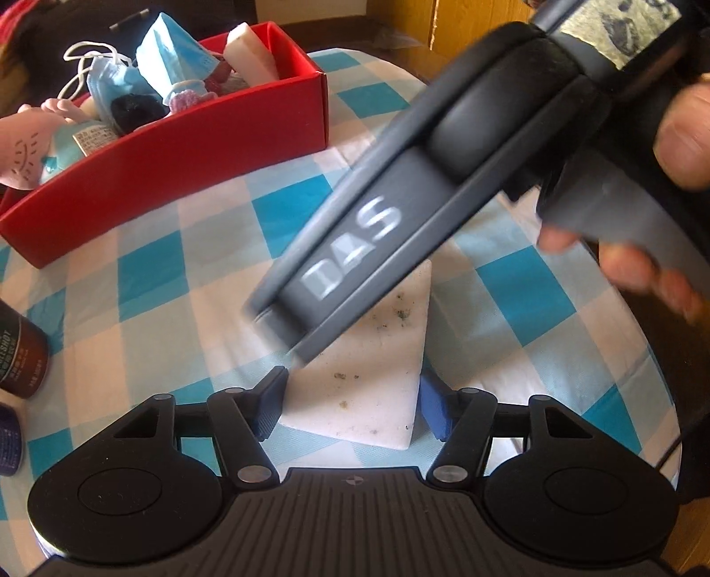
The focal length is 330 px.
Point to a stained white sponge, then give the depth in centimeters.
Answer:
[364,377], 13.8 centimeters

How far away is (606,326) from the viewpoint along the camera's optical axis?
0.180 meters

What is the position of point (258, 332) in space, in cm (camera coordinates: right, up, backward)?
(-5.2, -1.7, -17.6)

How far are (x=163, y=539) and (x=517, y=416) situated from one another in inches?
3.72

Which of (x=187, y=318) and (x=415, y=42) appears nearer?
(x=187, y=318)

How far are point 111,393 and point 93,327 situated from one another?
52mm

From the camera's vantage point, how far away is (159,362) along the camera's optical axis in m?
0.165

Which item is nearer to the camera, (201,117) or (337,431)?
(337,431)

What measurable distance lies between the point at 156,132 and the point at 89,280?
11.9 centimetres

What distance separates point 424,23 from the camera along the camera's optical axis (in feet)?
2.193

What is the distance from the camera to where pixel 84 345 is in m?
0.166

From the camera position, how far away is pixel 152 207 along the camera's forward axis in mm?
212

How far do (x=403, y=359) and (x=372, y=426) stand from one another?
1.24 inches

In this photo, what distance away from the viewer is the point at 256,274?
192mm

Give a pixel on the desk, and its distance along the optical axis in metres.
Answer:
(178,275), 0.192 metres

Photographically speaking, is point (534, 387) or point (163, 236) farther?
point (163, 236)

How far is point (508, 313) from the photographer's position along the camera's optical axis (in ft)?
0.603

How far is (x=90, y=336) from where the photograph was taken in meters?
0.169

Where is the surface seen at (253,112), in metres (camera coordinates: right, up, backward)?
(-0.067, 0.125, -0.189)
